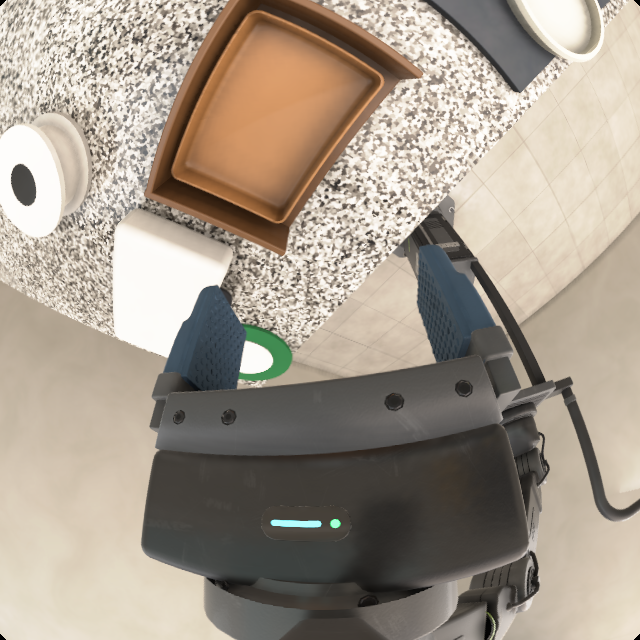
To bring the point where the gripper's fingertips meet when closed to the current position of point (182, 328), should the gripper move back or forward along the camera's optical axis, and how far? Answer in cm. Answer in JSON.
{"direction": "back", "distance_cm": 2.4}

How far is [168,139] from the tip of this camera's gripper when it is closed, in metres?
0.197

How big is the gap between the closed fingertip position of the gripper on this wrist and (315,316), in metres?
0.293

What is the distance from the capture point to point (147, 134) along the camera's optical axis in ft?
0.659

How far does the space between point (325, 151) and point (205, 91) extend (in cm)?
12.5

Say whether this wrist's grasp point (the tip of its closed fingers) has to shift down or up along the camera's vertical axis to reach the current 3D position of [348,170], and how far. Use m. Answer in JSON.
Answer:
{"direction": "up", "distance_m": 0.145}

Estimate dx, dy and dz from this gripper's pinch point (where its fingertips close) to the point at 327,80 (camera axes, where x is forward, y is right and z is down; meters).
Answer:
(0.046, 0.006, -0.203)

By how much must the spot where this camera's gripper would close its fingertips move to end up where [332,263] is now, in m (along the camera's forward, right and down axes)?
(0.217, 0.016, -0.061)

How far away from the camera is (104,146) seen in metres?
0.197

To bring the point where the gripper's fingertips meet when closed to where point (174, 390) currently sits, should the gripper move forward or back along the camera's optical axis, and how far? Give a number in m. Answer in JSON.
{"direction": "back", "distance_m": 0.046}

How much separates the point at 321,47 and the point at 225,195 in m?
0.172

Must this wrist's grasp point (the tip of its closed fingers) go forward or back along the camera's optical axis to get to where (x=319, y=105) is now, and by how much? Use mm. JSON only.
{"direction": "forward", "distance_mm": 65}

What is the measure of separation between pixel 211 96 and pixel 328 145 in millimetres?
124

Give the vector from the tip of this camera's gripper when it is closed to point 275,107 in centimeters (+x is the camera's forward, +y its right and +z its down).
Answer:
(6.4, -4.2, -18.5)

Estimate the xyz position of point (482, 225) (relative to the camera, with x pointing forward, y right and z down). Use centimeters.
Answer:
(110.1, 79.5, -46.2)

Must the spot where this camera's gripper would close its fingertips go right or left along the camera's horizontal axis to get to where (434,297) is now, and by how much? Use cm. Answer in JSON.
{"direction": "right", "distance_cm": 4.4}

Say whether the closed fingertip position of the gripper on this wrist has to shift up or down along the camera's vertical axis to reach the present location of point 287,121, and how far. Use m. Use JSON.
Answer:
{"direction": "up", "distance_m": 0.175}

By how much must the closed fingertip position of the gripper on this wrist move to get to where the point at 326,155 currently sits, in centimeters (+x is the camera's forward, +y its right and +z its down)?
(7.9, 0.5, -13.3)

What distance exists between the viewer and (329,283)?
0.374 m

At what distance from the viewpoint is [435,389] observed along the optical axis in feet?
0.196
